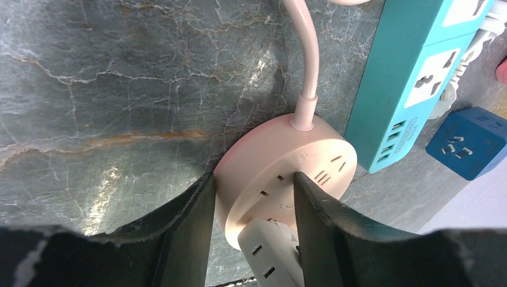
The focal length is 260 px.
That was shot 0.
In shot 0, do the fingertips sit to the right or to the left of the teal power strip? Left.
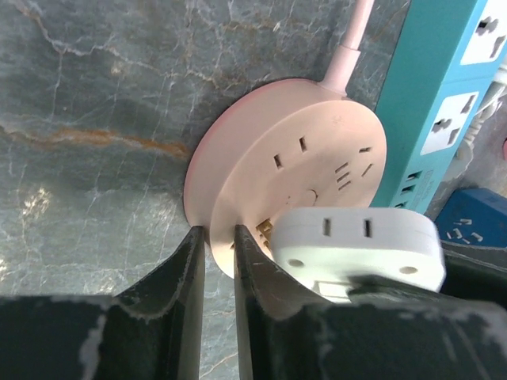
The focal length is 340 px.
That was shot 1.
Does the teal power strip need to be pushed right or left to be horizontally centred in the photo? Left.
